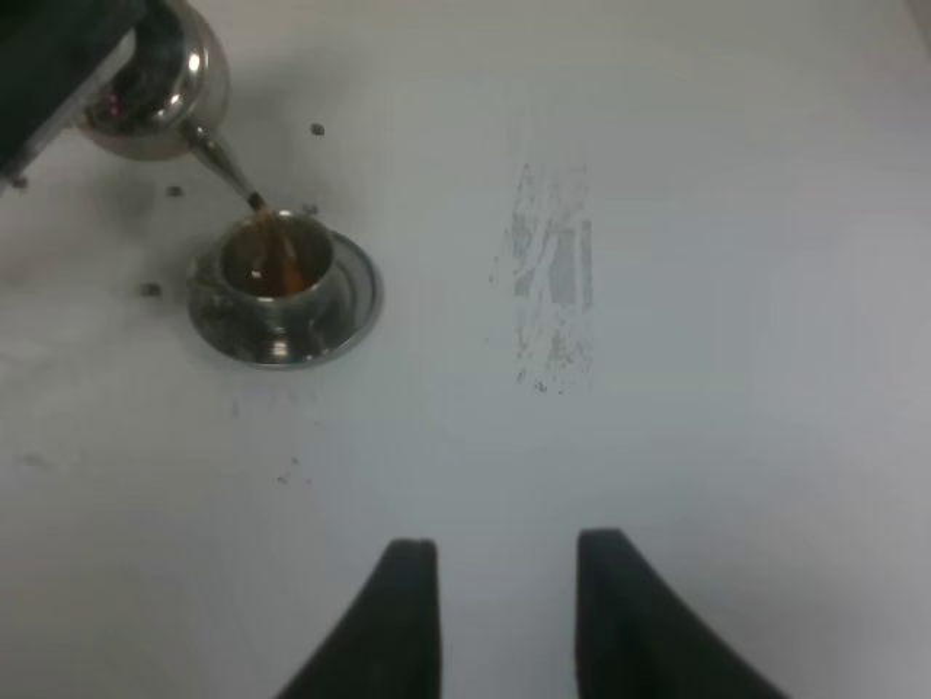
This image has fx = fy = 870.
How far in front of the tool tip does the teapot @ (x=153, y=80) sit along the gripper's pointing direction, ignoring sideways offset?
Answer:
Roughly 254 millimetres.
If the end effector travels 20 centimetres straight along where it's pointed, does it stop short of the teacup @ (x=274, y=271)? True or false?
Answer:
true
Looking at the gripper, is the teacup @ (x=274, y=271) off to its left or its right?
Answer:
Going by the photo, left.
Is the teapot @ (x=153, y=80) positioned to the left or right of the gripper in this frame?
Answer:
Left for the teapot @ (x=153, y=80).
